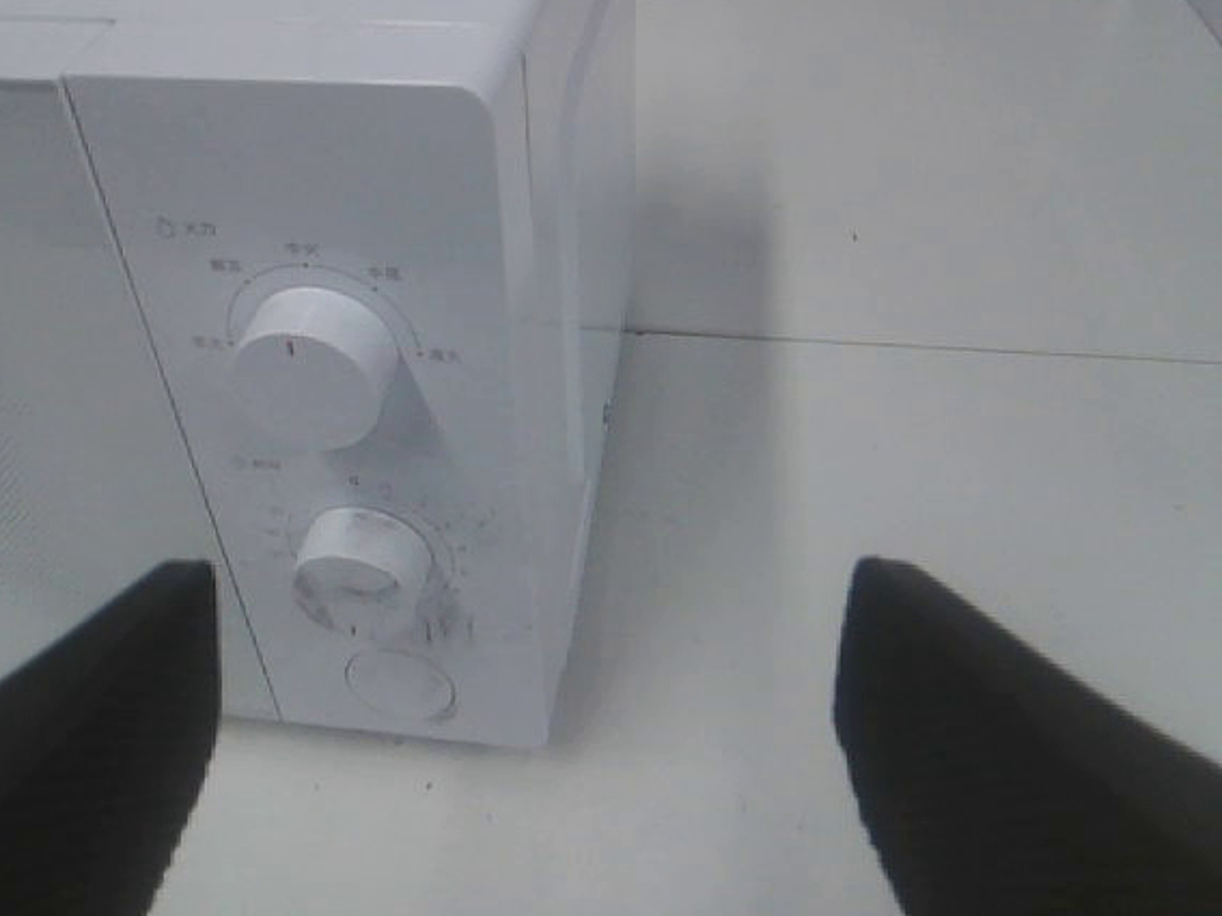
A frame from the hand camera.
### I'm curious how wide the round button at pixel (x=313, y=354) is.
Probably around 4 cm.

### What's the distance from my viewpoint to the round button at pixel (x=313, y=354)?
It's 24 cm away.

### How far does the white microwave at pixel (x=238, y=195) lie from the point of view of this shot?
Approximately 24 cm.

